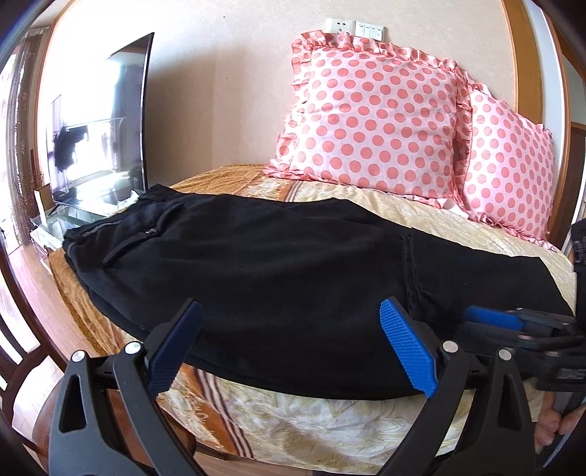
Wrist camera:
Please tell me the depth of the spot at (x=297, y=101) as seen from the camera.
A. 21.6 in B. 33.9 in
A. 21.6 in
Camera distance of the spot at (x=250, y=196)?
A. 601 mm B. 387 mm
B. 387 mm
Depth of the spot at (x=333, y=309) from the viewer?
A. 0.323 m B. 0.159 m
B. 0.159 m
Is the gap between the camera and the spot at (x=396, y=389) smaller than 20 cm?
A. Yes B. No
A. Yes
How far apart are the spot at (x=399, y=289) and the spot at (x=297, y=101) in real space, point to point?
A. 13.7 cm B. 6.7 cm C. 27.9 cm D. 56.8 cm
D. 56.8 cm
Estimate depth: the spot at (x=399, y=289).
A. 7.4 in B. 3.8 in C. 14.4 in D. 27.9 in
A. 7.4 in
